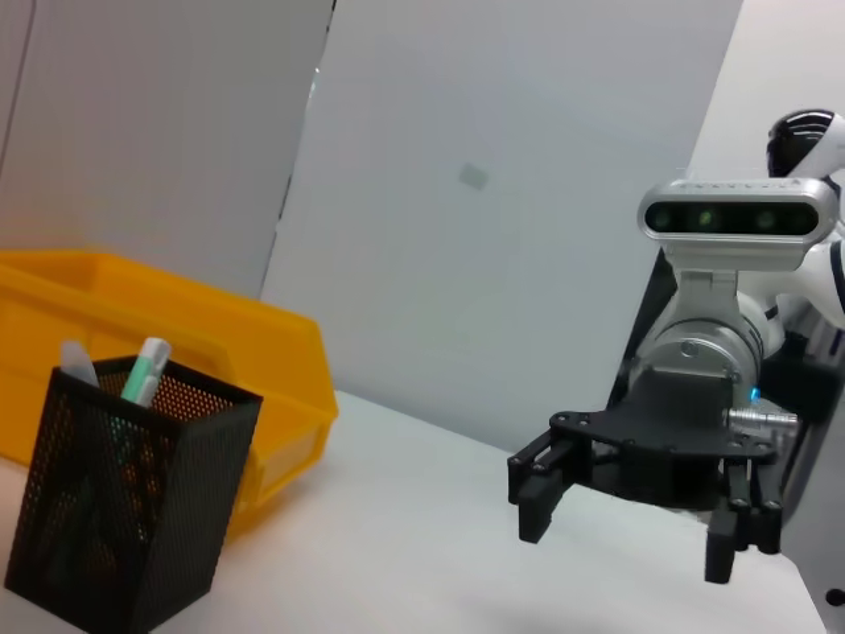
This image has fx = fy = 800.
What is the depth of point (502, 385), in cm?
86.6
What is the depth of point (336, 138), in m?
0.876
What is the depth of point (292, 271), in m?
0.902
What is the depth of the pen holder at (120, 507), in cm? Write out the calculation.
True size ≈ 9.8 cm
Edges: (32, 460), (230, 515)
Size in the image = sqrt((230 - 32)^2 + (515 - 460)^2) = 205 px
Distance from the camera = focal length * true size / size in the image = 800 * 9.8 / 205 = 38.2 cm
